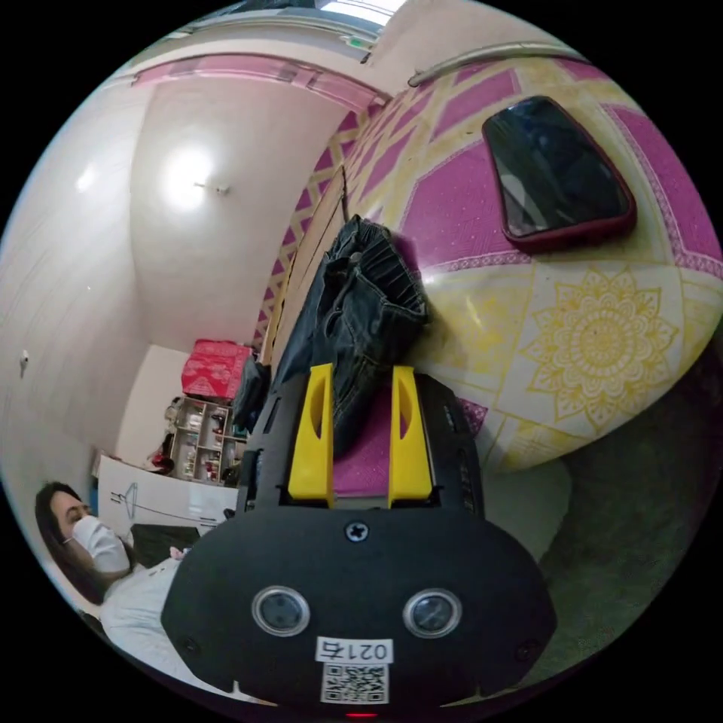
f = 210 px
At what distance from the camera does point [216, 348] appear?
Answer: about 3.264 m
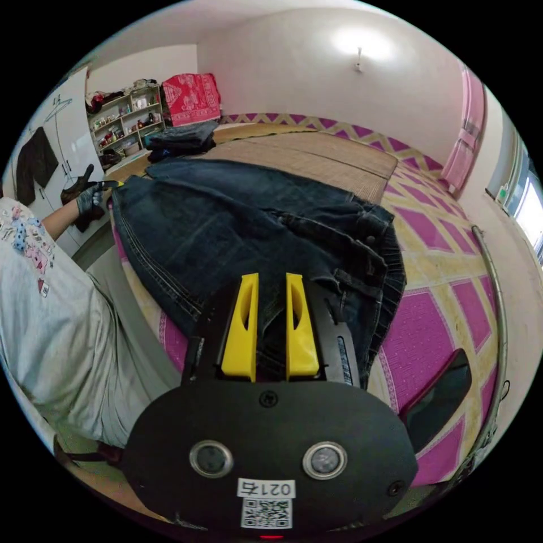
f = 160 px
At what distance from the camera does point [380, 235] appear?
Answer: about 0.262 m
